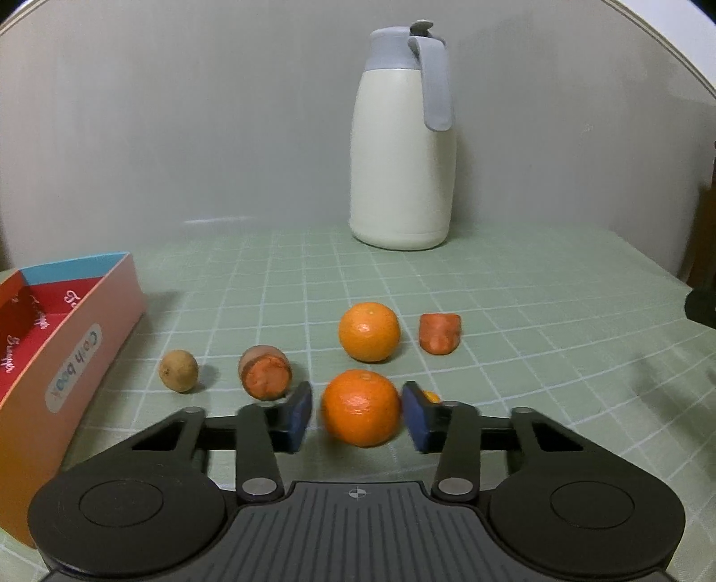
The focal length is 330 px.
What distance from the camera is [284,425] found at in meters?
0.096

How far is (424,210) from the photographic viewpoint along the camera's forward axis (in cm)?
35.7

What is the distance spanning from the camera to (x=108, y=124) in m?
0.347

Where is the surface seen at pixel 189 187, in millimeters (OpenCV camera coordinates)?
(-249, -180, 427)

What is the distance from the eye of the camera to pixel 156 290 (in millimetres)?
299

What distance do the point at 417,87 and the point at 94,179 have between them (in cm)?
49.8

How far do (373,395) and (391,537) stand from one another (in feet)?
0.333

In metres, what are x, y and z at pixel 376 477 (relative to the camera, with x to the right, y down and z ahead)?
(0.009, 0.079, 0.143)

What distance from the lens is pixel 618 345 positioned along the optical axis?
8.84 inches

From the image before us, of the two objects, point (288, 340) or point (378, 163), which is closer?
point (288, 340)

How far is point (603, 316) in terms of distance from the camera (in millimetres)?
266

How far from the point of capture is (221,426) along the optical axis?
89mm

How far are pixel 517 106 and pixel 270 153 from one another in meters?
0.395

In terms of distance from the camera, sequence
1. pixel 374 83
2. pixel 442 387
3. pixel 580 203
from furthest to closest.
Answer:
pixel 580 203 → pixel 374 83 → pixel 442 387

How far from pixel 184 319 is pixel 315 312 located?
0.112 metres

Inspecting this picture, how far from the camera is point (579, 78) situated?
0.390 meters

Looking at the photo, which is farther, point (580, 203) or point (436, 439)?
point (580, 203)

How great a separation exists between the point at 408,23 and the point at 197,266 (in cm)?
44.2

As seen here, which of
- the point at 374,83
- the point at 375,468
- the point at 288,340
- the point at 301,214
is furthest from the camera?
the point at 301,214

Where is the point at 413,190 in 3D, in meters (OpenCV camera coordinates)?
(0.060, -0.127, 0.342)

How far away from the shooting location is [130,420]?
159 mm

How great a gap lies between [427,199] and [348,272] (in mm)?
122

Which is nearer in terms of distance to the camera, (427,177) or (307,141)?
(427,177)
